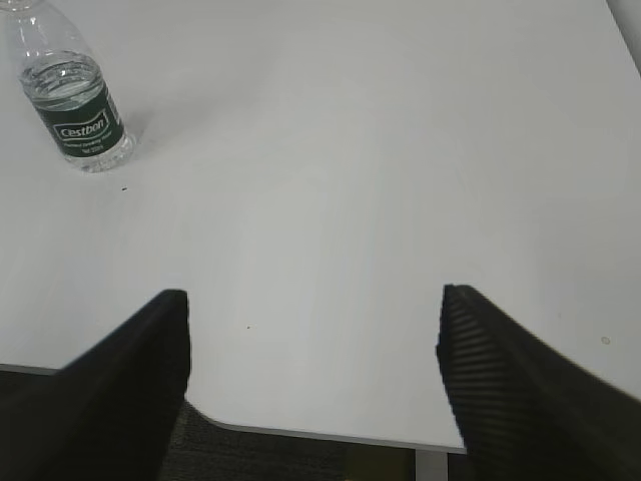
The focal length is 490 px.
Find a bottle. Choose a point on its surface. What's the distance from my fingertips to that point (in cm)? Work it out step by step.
Where the fingertips would meet: pixel (318, 325), depth: about 12.1 cm
Bottle: pixel (58, 72), depth: about 37.7 cm
Forward = object depth - fingertip depth = 37.7 - 12.1 = 25.6 cm
Right of the fingertips: about -20.0 cm
Down from the fingertips: about -13.9 cm
Straight-line distance = sqrt(forward^2 + right^2 + down^2) = sqrt(25.6^2 + (-20.0)^2 + (-13.9)^2) = 35.3 cm
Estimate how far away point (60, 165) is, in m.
0.458
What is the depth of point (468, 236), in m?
0.423
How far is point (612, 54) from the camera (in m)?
0.583
